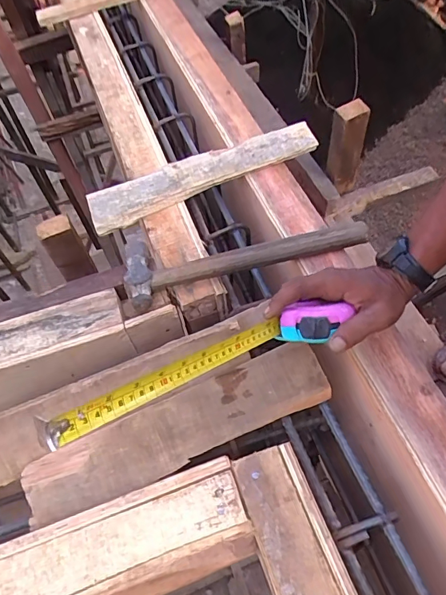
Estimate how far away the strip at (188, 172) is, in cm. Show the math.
Edge pixels: (91, 217), (311, 134)
Real span parallel to the image plane ≈ 36.0 cm
Span in the image = √((311 - 91)² + (217 - 134)²) = 235 px
Focal length ≈ 440 px
Depth = focal length × real span / span in the image = 440 × 36.0 / 235 = 67.4 cm
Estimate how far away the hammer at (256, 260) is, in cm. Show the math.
Edge pixels: (130, 294), (366, 238)
Real span parallel to the image plane ≈ 32.2 cm
Span in the image = √((366 - 130)² + (294 - 238)²) = 243 px
Depth = focal length × real span / span in the image = 440 × 32.2 / 243 = 58.3 cm
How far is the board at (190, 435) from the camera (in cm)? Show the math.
Edge pixels: (27, 502), (319, 362)
Real span parallel to the image plane ≈ 35.9 cm
Span in the image = √((319 - 27)² + (502 - 362)²) = 324 px
Depth = focal length × real span / span in the image = 440 × 35.9 / 324 = 48.8 cm
